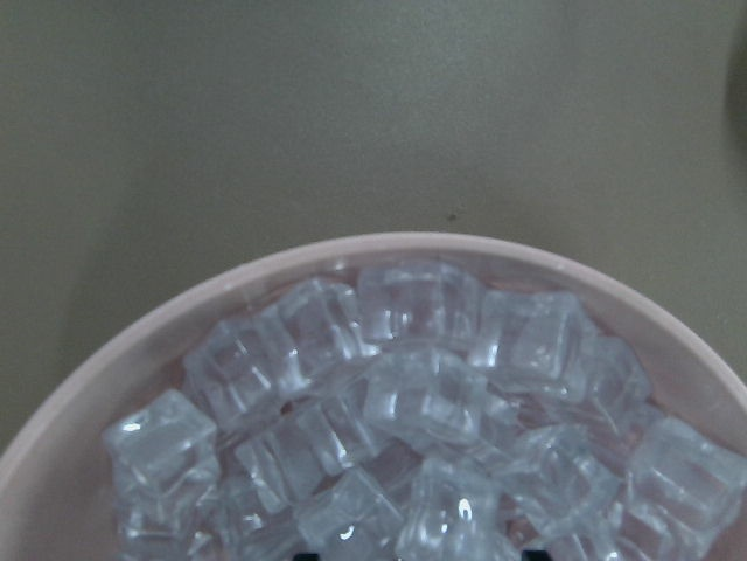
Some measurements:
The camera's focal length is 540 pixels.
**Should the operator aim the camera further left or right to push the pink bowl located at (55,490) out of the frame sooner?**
right

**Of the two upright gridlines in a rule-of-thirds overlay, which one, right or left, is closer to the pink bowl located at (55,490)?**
left

